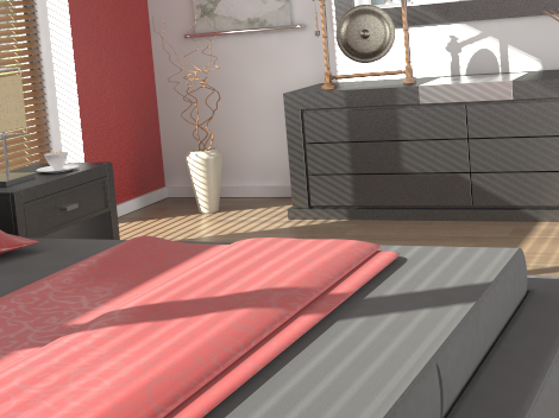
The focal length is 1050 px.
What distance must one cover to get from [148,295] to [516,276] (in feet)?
3.17

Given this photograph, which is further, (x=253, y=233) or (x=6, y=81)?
(x=253, y=233)

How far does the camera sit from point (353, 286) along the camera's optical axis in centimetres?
257

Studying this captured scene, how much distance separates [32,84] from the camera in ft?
16.9

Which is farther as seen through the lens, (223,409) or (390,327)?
(390,327)

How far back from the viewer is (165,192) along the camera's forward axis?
5.97m

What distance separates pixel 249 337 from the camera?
2166 millimetres

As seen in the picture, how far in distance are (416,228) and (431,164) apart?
313 millimetres

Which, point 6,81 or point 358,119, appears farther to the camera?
point 358,119

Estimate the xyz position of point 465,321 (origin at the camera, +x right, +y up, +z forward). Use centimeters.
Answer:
(39, -24, 234)

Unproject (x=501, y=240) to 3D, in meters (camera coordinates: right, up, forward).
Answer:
(0.88, -0.12, 4.37)

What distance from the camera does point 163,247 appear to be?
309cm

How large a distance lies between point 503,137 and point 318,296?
113 inches

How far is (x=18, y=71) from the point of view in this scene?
511 cm

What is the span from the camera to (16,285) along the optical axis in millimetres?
2896

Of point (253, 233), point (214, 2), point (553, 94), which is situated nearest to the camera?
point (553, 94)

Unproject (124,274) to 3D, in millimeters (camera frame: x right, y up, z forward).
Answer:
(-414, -177, 2810)

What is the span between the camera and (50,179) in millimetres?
4081

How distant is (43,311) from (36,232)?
5.02ft

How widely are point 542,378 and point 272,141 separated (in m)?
3.51

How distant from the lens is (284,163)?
569cm

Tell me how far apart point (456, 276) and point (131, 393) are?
1090 mm

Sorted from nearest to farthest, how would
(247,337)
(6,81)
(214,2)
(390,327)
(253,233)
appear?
1. (247,337)
2. (390,327)
3. (6,81)
4. (253,233)
5. (214,2)
